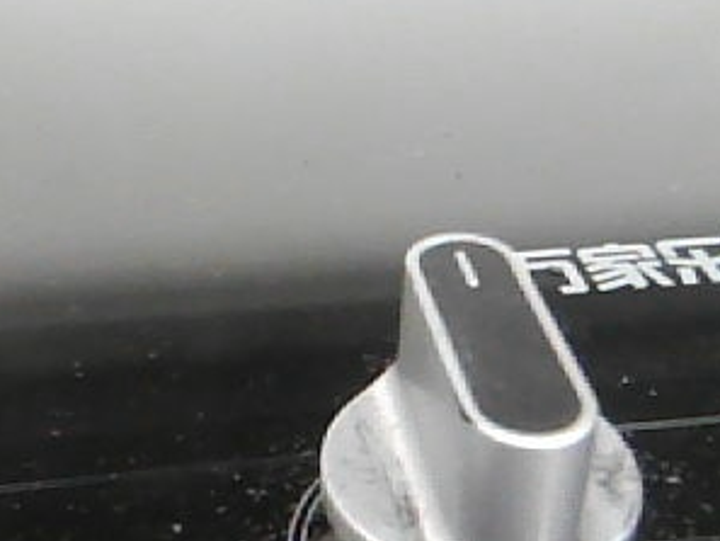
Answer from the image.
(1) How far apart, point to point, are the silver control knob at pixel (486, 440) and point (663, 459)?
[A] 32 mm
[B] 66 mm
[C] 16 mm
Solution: [B] 66 mm
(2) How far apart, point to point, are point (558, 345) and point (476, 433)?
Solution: 18 mm
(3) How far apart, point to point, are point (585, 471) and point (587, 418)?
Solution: 7 mm
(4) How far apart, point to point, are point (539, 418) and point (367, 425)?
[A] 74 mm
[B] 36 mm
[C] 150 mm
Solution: [B] 36 mm
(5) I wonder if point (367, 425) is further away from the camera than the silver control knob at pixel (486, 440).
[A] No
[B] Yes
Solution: [B] Yes
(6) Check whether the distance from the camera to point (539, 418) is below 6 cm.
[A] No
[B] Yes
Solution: [A] No
